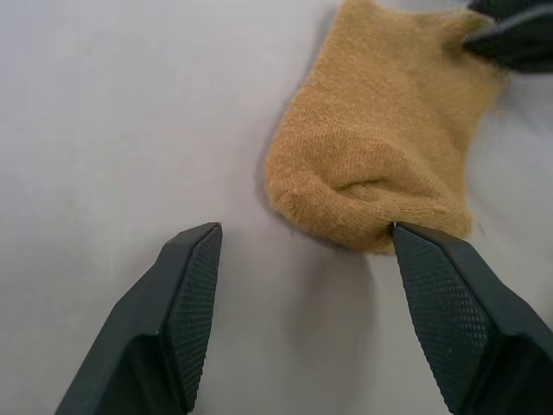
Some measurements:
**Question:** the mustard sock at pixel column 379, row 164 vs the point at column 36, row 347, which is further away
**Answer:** The mustard sock at pixel column 379, row 164.

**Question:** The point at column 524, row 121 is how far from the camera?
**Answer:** 179mm.

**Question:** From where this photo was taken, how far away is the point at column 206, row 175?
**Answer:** 116mm.

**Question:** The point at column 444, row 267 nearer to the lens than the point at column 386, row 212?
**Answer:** Yes.

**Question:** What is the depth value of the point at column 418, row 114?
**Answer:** 148mm.

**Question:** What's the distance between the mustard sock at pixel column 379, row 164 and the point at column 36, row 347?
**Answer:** 110mm.

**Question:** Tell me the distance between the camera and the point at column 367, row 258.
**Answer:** 112mm.

